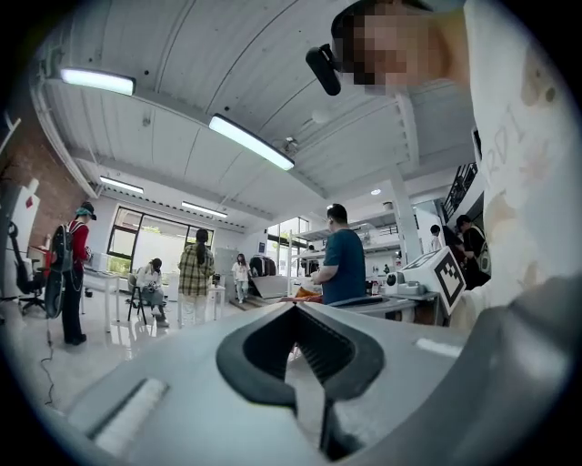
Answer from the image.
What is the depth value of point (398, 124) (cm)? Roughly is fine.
127 centimeters.
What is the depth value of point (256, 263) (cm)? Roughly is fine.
555 centimeters.
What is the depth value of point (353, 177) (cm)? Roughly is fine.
250 centimeters.
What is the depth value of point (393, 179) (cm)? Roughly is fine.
200 centimeters.
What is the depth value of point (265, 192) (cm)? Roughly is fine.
311 centimeters.
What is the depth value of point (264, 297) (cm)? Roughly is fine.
410 centimeters.
